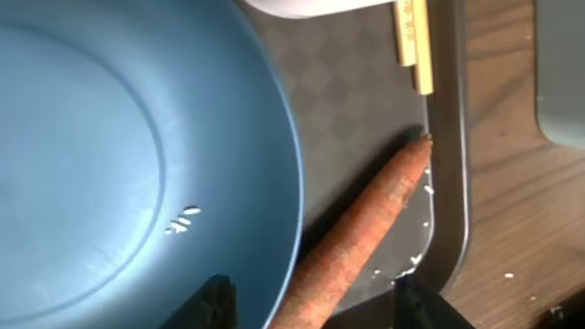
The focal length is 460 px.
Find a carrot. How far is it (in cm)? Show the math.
Location: (327, 271)
Opposite edges: (325, 237), (365, 265)
Apparent size = sqrt((365 - 325)**2 + (265 - 237)**2) = 49 px
Actual size ~ 2.3 cm
Distance = focal length * actual size / apparent size = 460 * 2.3 / 49 = 21.6 cm
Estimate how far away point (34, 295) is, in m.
0.178
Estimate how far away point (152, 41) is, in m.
0.167
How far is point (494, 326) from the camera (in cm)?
30.7
